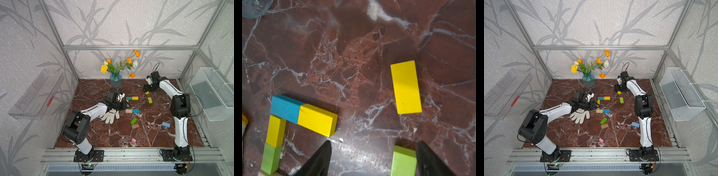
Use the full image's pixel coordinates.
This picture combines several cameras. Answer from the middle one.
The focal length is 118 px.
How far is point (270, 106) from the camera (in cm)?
22.3
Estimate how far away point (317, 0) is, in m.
0.19
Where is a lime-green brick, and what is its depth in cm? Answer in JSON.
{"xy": [403, 163], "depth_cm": 15.1}
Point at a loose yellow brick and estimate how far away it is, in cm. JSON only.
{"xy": [406, 87], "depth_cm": 14.8}
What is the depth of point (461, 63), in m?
0.15
